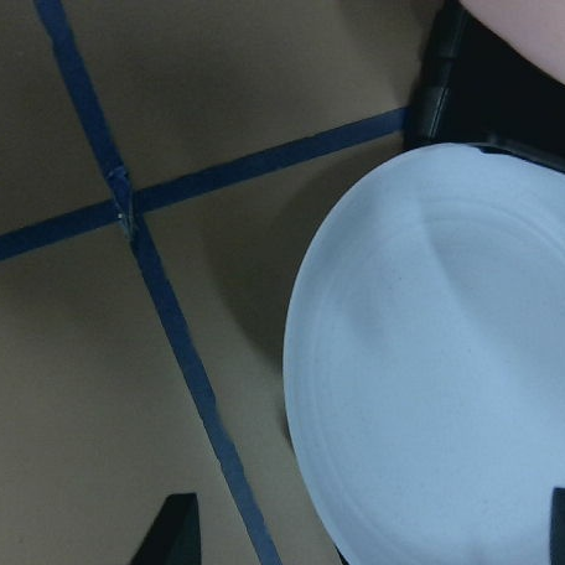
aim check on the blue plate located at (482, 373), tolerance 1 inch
no

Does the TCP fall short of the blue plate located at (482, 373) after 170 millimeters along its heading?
no

